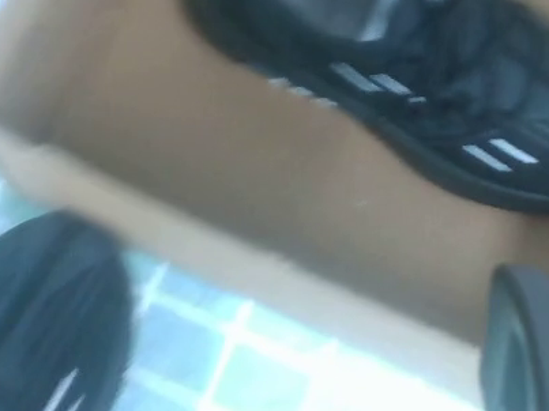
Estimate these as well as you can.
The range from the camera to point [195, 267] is 41 cm.
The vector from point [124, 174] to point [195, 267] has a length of 7 cm.
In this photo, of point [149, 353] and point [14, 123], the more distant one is point [149, 353].
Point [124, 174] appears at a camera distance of 44 cm.
